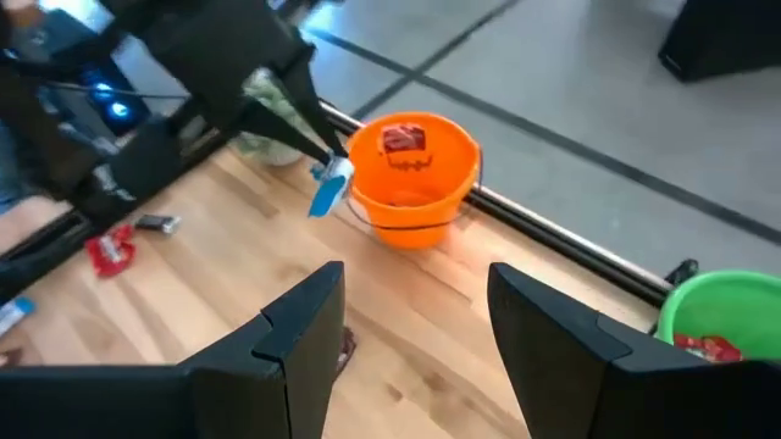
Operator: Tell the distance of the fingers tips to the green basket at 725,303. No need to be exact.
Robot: About 17 inches.
